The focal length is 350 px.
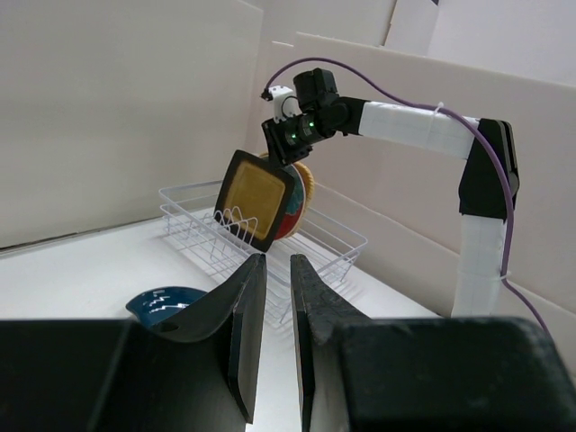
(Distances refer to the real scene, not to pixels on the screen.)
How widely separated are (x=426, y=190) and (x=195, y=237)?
566mm

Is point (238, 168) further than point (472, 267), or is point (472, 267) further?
point (238, 168)

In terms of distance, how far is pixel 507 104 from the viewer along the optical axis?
69.4cm

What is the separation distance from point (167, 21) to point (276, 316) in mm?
657

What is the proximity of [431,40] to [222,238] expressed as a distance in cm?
169.4

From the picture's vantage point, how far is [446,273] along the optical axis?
84.5cm

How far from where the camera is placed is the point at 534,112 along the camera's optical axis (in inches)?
26.37

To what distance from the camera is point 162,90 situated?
80.0 cm

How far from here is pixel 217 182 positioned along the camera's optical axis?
1.046 m

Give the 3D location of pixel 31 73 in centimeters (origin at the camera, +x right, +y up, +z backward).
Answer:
(-44.1, 25.2, -59.4)

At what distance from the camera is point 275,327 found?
2.160ft

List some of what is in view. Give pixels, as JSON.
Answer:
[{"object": "white wire dish rack", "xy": [193, 217]}]

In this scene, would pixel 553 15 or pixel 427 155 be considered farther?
pixel 553 15

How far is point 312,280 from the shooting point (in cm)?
10.9

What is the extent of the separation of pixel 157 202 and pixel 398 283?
66.7 centimetres

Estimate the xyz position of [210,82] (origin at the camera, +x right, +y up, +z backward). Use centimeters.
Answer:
(-20.6, 35.5, -89.6)

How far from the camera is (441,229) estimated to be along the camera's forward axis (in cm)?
83.2
